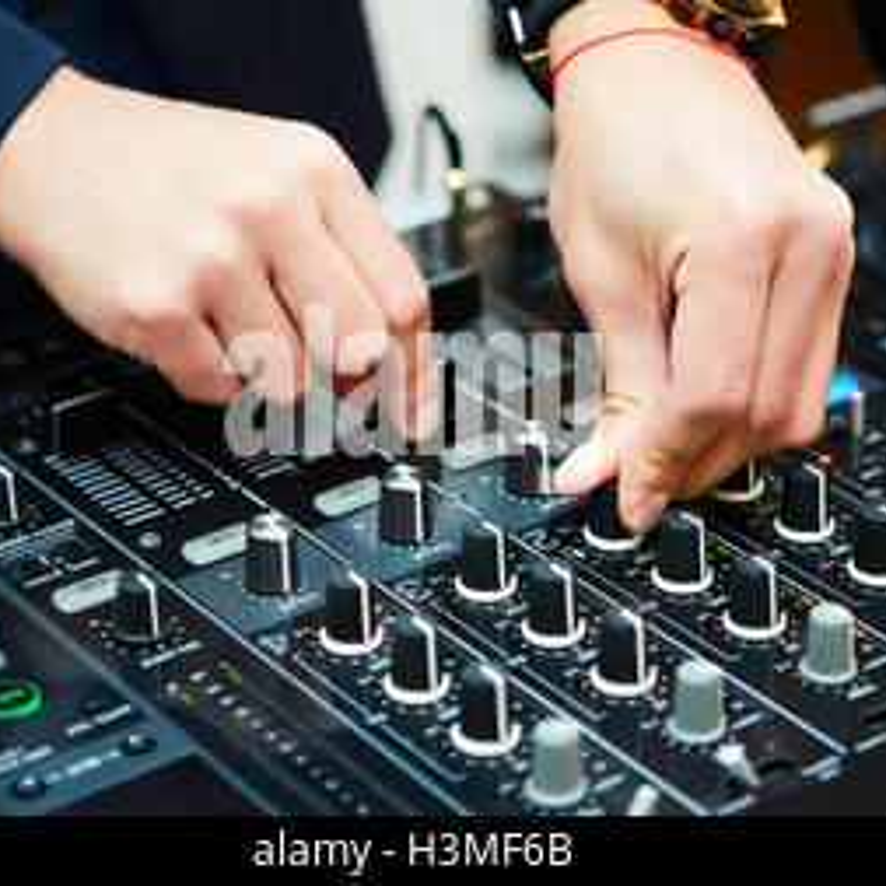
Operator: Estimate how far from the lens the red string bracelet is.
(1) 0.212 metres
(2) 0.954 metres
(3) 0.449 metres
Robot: 2
